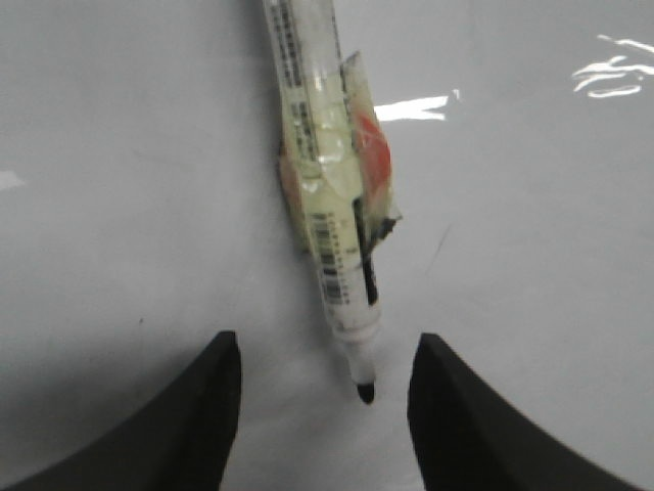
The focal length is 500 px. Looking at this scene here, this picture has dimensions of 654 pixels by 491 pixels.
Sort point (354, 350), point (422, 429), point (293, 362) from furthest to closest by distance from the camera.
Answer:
point (293, 362)
point (354, 350)
point (422, 429)

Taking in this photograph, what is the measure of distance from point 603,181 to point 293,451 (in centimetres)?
12.7

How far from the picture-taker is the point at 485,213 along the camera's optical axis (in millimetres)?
151

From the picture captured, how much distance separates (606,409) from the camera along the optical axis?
0.177m

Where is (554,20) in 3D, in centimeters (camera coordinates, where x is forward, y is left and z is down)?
(14.1, -6.3, -5.6)

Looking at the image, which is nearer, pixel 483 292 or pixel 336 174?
pixel 336 174

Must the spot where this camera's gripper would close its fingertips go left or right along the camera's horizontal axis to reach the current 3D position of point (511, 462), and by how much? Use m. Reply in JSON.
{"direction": "right", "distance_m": 0.025}

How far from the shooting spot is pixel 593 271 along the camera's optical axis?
162 mm

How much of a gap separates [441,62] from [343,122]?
1.71 inches

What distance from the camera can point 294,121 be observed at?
112 millimetres

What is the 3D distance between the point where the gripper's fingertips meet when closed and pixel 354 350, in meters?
0.017

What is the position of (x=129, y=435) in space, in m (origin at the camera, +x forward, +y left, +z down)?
(0.072, 0.028, 0.030)

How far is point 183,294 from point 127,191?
3.2cm

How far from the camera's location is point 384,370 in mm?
159

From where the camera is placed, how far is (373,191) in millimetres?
125

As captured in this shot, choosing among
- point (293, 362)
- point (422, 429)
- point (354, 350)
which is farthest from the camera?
point (293, 362)

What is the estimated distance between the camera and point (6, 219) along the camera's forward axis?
131 millimetres

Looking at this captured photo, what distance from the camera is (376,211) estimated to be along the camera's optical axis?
0.420 feet

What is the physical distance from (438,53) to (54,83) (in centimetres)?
9.9

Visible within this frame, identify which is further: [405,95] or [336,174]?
[405,95]

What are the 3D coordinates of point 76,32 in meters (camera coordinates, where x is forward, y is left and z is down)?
(0.124, 0.061, -0.047)

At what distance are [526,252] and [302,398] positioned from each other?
0.272 ft

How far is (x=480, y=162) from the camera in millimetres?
147

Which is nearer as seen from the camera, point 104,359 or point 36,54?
point 36,54

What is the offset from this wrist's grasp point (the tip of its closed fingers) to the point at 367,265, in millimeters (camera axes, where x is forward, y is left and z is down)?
(7, -10, -23)

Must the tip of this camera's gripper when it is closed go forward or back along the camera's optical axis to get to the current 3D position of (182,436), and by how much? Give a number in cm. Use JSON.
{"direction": "back", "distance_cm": 4.4}

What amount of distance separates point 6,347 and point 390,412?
114 mm
